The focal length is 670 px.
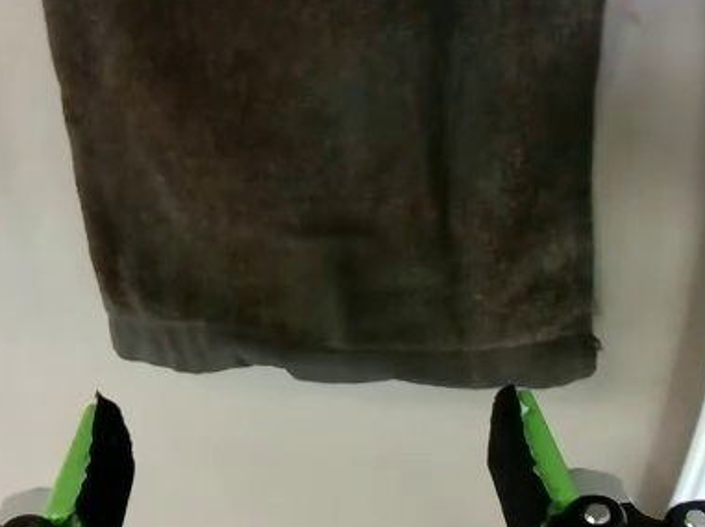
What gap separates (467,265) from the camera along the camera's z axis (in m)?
0.19

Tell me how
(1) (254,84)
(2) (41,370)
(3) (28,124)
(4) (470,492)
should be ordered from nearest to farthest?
1. (1) (254,84)
2. (3) (28,124)
3. (4) (470,492)
4. (2) (41,370)

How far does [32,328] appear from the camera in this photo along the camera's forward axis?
263 millimetres

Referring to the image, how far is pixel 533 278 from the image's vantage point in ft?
0.61

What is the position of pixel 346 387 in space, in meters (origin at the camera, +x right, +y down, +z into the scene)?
(-0.002, 0.043, 0.233)

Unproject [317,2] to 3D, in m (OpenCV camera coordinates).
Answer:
(-0.009, -0.069, 0.171)

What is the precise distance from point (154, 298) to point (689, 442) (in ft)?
0.62

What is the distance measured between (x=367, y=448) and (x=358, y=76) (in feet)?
0.44

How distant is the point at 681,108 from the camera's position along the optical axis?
0.546ft

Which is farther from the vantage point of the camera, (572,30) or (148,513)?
(148,513)

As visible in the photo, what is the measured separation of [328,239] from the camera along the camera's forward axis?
196mm

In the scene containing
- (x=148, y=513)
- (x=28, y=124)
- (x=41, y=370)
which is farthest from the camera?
(x=148, y=513)

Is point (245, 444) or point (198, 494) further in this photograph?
point (198, 494)

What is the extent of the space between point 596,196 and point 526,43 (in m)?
0.05

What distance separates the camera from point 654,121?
17.0cm

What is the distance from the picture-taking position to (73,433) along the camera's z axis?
285 millimetres

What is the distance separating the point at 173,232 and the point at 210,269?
0.02 metres

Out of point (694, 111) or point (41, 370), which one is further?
point (41, 370)

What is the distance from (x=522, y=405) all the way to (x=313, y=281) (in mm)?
86

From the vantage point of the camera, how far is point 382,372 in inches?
8.08

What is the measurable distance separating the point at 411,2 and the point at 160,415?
187mm

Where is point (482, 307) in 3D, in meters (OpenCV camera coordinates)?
(0.037, 0.013, 0.190)

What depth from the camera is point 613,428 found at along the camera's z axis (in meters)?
0.21
